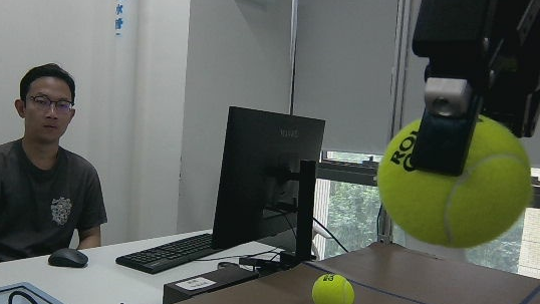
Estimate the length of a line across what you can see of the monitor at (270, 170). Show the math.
Physical size: about 31.0 cm
Endpoints: (261, 238), (278, 114)
Size in the image = sqrt((278 - 261)^2 + (238 - 114)^2) = 125 px
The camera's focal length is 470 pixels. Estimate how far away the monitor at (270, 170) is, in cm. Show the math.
Depth = focal length * physical size / size in the image = 470 * 31.0 / 125 = 116.6 cm
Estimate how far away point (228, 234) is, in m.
1.043
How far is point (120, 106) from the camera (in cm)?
247.4
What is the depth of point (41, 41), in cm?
231.9
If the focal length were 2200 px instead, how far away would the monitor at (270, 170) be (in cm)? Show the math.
Depth = focal length * physical size / size in the image = 2200 * 31.0 / 125 = 545.6 cm
